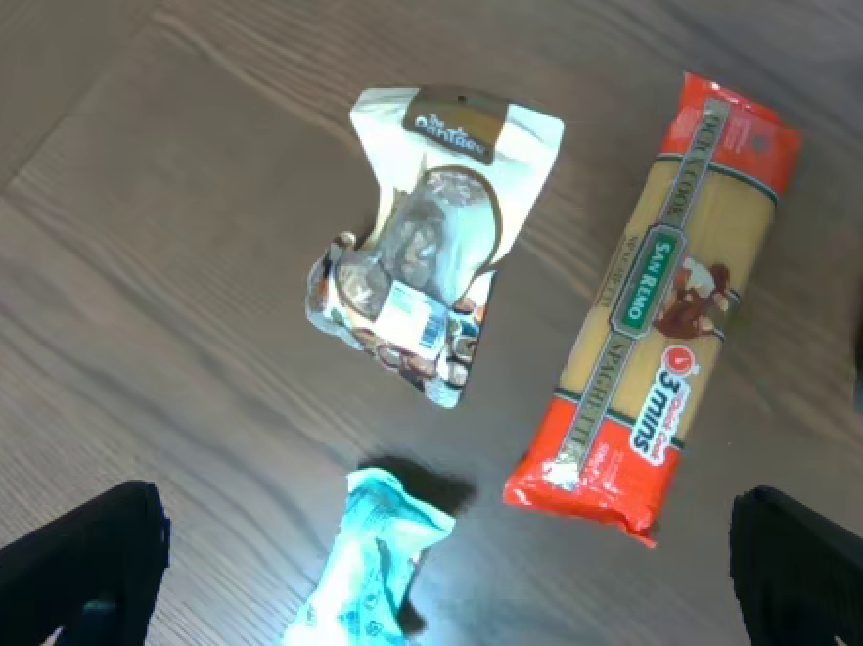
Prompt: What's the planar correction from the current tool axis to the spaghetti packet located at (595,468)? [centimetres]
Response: Go 9.2cm to the right and 19.5cm down.

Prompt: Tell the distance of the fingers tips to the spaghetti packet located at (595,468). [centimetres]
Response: It measures 31.8cm.

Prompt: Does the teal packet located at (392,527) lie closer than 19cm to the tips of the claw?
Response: no

